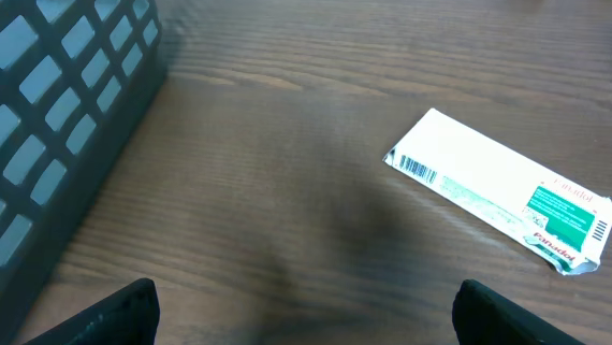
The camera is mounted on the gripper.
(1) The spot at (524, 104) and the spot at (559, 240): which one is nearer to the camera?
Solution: The spot at (559, 240).
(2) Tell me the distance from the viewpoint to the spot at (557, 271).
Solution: 20.8cm.
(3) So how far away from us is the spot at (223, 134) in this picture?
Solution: 27.4cm.
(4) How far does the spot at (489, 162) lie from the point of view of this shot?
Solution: 22.4cm.
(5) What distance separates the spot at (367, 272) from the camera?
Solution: 21.1cm.
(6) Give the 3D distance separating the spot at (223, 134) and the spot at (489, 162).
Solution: 19.0cm.
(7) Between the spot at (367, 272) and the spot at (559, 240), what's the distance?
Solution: 11.0cm.
